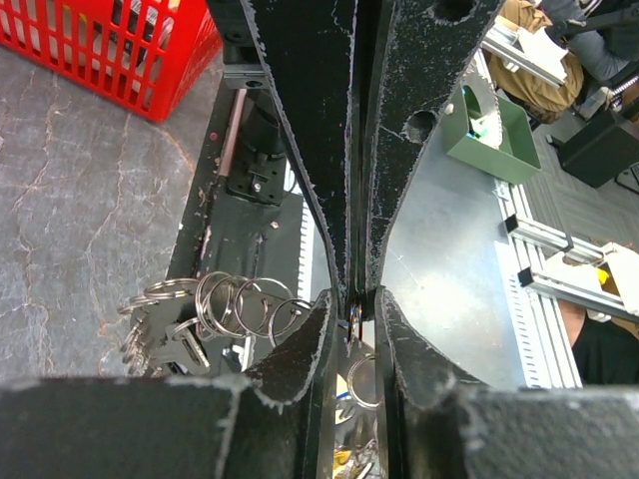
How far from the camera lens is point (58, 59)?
0.502 meters

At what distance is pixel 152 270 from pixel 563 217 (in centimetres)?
264.1

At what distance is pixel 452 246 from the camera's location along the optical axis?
669 millimetres

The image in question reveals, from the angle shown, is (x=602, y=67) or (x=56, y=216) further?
(x=602, y=67)

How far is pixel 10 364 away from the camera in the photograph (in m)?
0.362

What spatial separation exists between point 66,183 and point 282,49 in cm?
44.8

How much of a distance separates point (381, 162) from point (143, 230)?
0.407 meters

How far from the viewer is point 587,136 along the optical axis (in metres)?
2.805

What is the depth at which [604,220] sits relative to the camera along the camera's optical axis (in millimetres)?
2738

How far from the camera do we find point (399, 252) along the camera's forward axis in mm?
611

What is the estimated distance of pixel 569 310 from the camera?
2.523 feet

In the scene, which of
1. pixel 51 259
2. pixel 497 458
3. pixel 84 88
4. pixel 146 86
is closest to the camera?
pixel 497 458

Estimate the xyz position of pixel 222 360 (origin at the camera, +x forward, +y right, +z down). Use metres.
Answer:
(0.427, -0.092, 0.117)

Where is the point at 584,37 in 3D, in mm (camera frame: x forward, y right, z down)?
(1209, 793, -607)

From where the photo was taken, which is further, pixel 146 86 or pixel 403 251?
pixel 403 251

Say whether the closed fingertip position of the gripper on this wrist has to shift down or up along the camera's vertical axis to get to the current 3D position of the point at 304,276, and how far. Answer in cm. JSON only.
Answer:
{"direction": "down", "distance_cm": 2.6}

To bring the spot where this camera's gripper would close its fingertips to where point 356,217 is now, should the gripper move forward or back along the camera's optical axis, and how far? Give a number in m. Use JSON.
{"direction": "back", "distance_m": 0.023}

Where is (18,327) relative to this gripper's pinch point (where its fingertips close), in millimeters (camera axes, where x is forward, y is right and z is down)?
(229, -259, 54)

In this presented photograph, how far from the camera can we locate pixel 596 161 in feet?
9.247

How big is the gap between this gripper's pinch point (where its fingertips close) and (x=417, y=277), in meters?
0.471

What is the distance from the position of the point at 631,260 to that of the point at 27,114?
0.976 m

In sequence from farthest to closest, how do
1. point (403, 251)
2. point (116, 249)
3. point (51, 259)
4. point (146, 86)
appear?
1. point (403, 251)
2. point (146, 86)
3. point (116, 249)
4. point (51, 259)

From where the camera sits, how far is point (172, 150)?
53.6 centimetres

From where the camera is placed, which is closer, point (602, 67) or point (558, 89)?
point (602, 67)

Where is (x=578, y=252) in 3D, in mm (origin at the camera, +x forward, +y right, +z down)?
(788, 503, 26)

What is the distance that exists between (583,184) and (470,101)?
2.564 metres

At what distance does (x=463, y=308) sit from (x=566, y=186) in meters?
2.628
